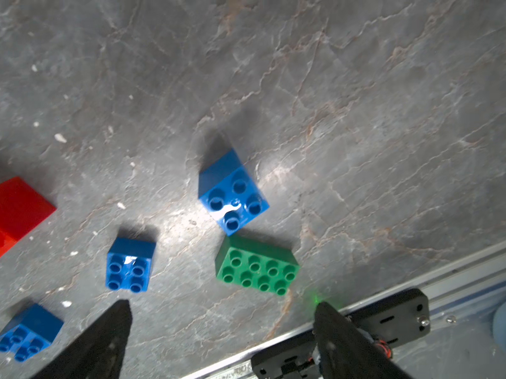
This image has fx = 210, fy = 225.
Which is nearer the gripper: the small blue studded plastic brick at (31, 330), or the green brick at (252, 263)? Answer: The green brick is nearest.
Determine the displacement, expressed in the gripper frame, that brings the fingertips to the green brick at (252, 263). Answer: It's 0.020 m to the right, 0.035 m down and 0.063 m forward.
